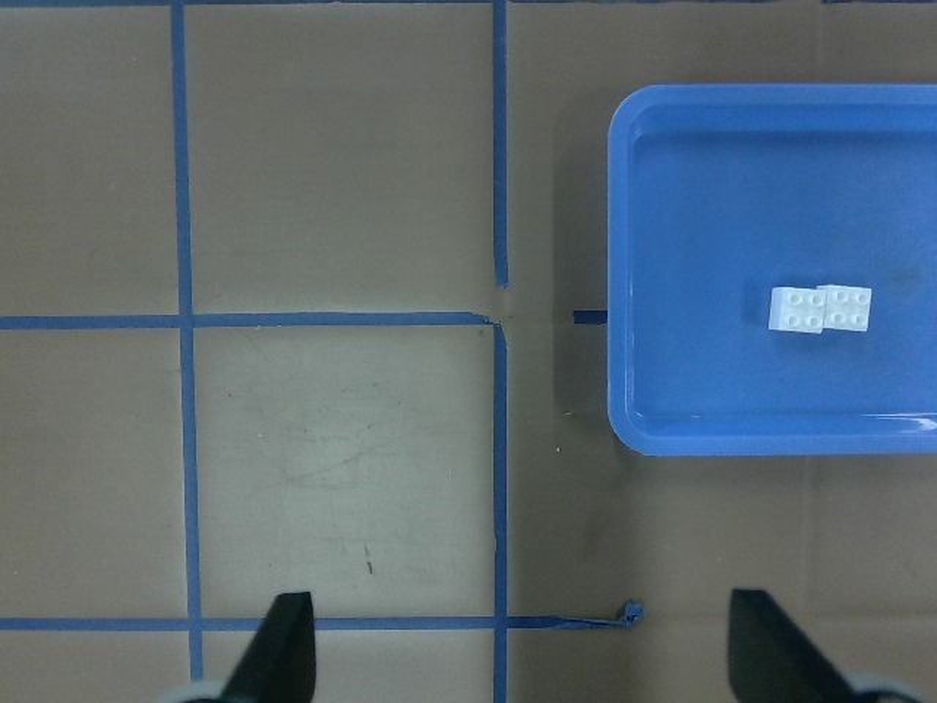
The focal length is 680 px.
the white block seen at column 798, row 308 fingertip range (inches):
16.4
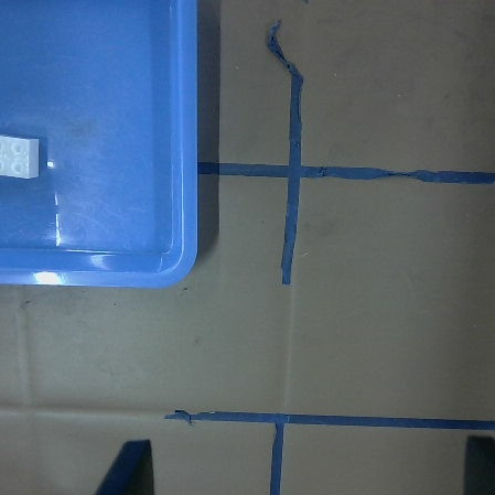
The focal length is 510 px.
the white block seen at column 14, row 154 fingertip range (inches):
14.5
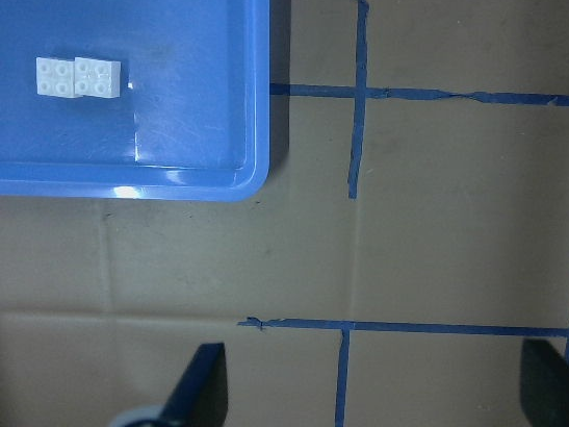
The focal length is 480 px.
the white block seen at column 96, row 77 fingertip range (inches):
14.5
